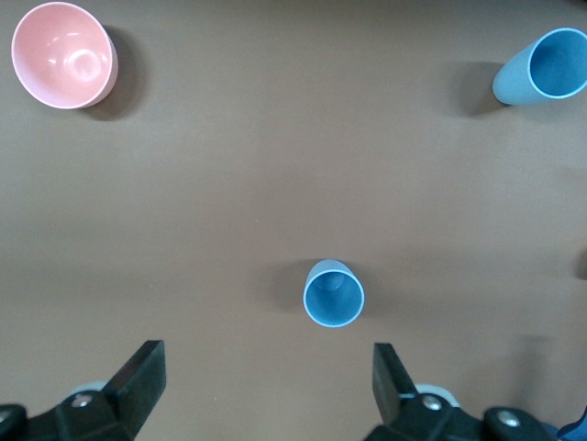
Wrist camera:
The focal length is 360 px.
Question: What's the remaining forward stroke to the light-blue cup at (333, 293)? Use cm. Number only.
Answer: 37.9

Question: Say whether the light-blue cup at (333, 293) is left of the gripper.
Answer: nope

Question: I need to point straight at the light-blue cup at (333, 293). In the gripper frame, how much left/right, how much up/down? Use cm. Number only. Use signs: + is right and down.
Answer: (7.3, 9.6)

